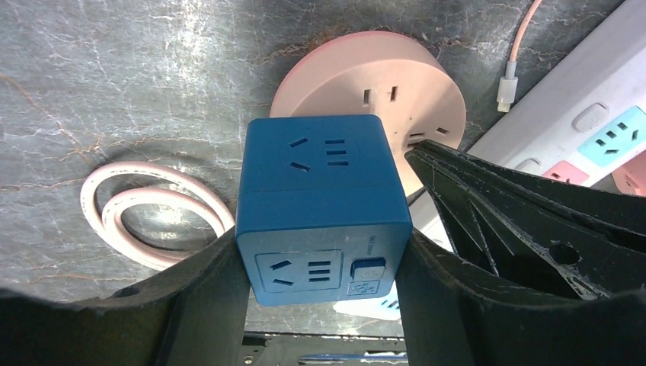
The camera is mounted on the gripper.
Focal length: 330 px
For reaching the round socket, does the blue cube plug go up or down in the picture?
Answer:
up
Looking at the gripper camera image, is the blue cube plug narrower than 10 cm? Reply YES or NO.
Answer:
YES
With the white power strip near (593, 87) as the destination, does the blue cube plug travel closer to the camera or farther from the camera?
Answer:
farther
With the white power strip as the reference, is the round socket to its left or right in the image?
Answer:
left
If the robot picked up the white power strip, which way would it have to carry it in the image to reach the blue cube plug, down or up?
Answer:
down
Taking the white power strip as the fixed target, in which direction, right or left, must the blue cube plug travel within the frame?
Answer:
right
